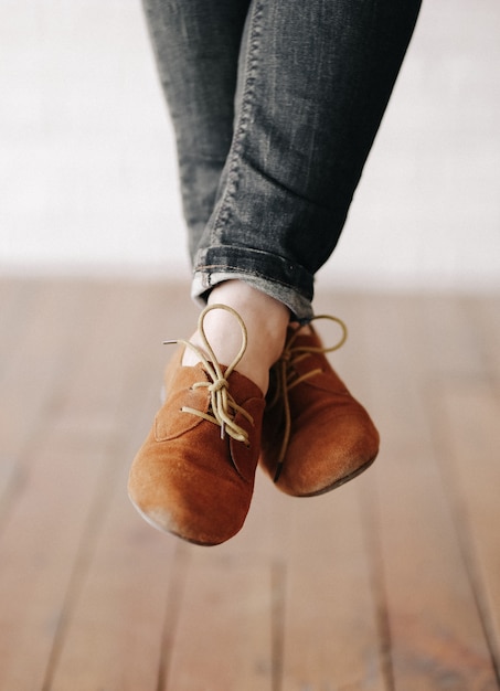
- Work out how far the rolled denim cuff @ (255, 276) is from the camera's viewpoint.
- 119.0 cm
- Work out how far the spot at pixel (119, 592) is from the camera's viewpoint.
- 177.8 cm
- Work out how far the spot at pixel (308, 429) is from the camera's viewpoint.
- 128.2 cm
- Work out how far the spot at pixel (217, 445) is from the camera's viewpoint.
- 119.4 cm
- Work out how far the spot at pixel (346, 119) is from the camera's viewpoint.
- 117.9 cm
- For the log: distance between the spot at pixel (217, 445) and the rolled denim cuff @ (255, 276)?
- 15.7 cm
